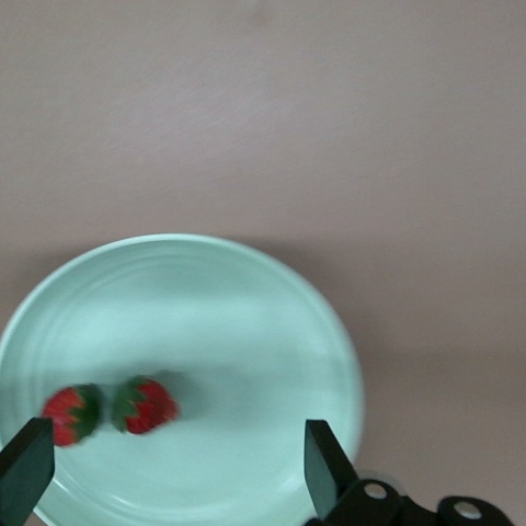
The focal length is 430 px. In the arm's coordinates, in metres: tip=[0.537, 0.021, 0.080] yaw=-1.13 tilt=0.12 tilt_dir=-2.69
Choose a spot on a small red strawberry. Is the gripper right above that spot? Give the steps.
Small red strawberry: pixel (144, 406)
Going straight down, the gripper lands at: (188, 347)
Offset right in the image ≈ -0.024 m
Offset up in the image ≈ -0.025 m
Image right, in the arm's axes = (cos(yaw), sin(yaw)) = (cos(-1.13), sin(-1.13)) = (0.427, -0.904)
Image up, in the arm's axes = (-sin(yaw), cos(yaw)) = (0.904, 0.427)
Move = offset right × image right + offset up × image up = -0.024 × (0.427, -0.904) + (-0.025) × (0.904, 0.427) = (-0.033, 0.011) m
New position = tip + move = (0.537, 0.021) + (-0.033, 0.011) = (0.504, 0.032) m
Distance to move = √((-0.033)² + 0.011²) = 0.035 m
Lined up (within 0.02 m)? 0.035 ≥ 0.02, so no
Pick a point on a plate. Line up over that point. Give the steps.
Plate: pixel (205, 315)
Going straight down, the gripper lands at: (188, 347)
Offset right in the image ≈ 0.010 m
Offset up in the image ≈ 0.019 m
Image right, in the arm's axes = (cos(yaw), sin(yaw)) = (cos(-1.13), sin(-1.13)) = (0.427, -0.904)
Image up, in the arm's axes = (-sin(yaw), cos(yaw)) = (0.904, 0.427)
Move = offset right × image right + offset up × image up = 0.010 × (0.427, -0.904) + 0.019 × (0.904, 0.427) = (0.021, -0.001) m
New position = tip + move = (0.537, 0.021) + (0.021, -0.001) = (0.558, 0.020) m
Distance to move = √(0.021² + (-0.001)²) = 0.021 m
Lined up already (within 0.02 m)? 0.021 ≥ 0.02, so no
